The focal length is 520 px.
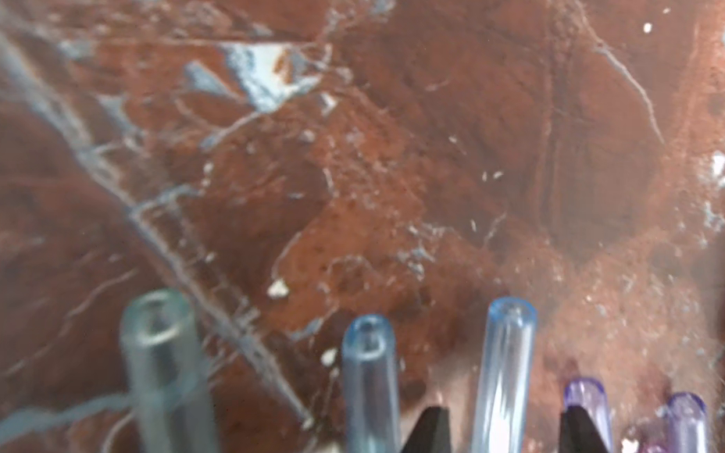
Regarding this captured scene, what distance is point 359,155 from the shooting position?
0.091m

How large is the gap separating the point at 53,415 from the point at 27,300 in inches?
0.65

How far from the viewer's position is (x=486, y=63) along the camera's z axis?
92 mm

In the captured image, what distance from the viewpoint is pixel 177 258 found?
3.51 inches

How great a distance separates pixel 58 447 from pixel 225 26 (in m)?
0.060

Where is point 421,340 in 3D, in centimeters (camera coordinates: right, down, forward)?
(1.2, 2.0, 10.5)

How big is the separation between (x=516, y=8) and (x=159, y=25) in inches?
2.24

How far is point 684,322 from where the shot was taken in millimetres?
127

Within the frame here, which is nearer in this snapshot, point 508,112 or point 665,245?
point 508,112

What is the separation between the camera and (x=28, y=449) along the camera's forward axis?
9.2 cm

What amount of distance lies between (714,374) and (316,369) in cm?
11.3

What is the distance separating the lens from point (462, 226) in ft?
0.330

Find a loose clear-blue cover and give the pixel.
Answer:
(500, 400)

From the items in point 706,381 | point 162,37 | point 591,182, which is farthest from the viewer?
point 706,381

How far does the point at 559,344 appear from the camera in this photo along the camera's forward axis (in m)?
0.116

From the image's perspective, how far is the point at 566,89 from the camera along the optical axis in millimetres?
97

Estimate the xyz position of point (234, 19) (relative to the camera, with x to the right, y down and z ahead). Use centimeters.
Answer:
(-1.8, -2.8, 8.0)
